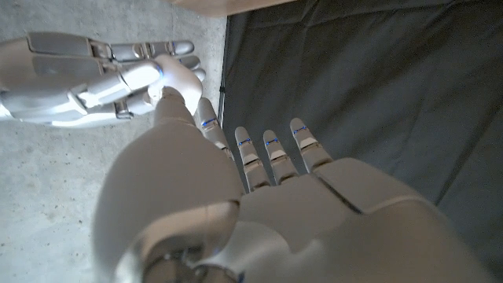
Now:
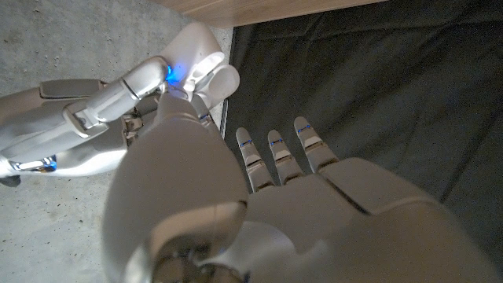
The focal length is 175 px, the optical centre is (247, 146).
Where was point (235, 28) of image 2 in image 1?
[229, 17]
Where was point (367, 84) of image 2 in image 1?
[367, 70]
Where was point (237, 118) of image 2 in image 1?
[234, 113]
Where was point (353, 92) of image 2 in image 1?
[353, 79]
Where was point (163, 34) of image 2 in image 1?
[154, 26]
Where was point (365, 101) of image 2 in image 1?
[365, 89]
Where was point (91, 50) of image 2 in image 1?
hidden
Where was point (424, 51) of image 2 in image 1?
[428, 32]
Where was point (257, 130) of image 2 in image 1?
[255, 122]
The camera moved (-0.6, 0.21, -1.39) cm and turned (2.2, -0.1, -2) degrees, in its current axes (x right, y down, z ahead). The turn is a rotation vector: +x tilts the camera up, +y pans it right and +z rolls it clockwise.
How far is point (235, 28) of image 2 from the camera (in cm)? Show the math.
Same point in image 1: (229, 17)
Lens distortion: small, but non-square pixels can throw off triangulation
Estimated depth ≈ 74.6 cm
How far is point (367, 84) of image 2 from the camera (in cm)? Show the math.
Same point in image 1: (367, 70)
Lens distortion: small, but non-square pixels can throw off triangulation
Estimated depth ≈ 43.4 cm
